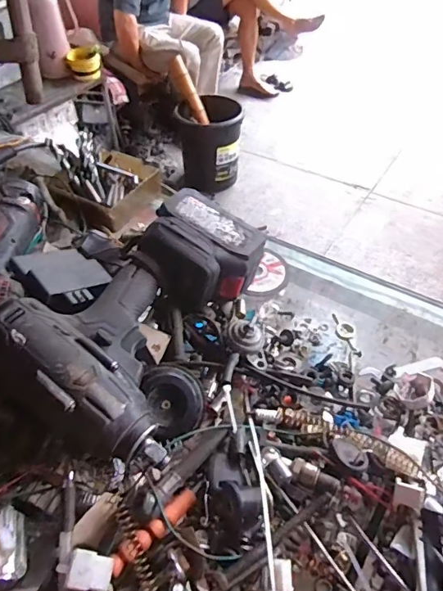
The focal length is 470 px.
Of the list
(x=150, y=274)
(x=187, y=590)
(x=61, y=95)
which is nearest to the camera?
(x=187, y=590)

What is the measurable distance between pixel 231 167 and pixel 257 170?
8.35 inches

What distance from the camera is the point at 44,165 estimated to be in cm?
73.3

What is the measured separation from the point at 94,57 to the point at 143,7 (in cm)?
49.7

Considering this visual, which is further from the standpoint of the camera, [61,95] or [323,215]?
[323,215]

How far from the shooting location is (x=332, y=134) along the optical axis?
8.478 feet

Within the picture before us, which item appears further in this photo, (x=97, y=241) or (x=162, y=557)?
(x=97, y=241)

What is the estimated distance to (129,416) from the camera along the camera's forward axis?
352mm

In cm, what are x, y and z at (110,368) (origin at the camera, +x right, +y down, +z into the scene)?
(-8.6, 5.7, 36.6)

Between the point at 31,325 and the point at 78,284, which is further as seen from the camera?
the point at 78,284

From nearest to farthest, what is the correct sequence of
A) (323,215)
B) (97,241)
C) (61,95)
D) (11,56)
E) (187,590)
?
(187,590) < (97,241) < (11,56) < (61,95) < (323,215)

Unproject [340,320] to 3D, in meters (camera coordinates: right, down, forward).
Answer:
(0.125, 0.026, 0.501)

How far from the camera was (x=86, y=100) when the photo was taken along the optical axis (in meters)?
1.942

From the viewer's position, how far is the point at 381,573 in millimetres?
347

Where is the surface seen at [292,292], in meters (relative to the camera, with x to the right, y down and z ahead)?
(0.079, -0.003, 0.528)

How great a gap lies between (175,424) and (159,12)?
7.694 feet

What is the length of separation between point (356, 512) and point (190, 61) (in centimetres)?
220.9

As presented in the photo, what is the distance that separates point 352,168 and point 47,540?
2373 millimetres

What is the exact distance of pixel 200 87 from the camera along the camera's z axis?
8.019 ft

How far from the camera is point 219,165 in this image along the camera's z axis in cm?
213.8

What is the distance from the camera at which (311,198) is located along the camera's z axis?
7.560ft

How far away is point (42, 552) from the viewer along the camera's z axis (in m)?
0.348

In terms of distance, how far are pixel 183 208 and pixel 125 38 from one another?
1960 millimetres
